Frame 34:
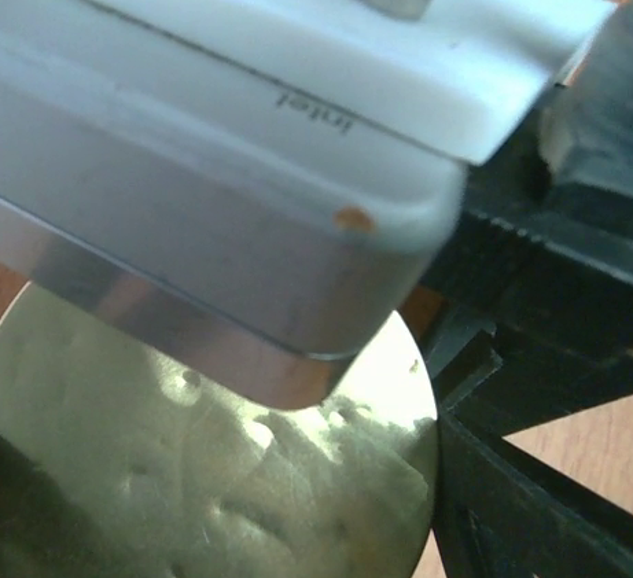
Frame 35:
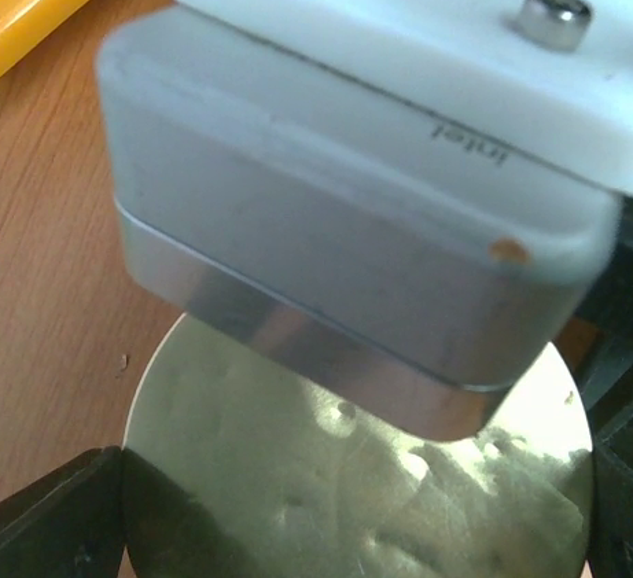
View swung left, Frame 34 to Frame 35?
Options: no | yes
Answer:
yes
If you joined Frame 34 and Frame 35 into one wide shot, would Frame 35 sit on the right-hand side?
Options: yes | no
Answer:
no
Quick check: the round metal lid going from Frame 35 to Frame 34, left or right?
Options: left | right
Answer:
left
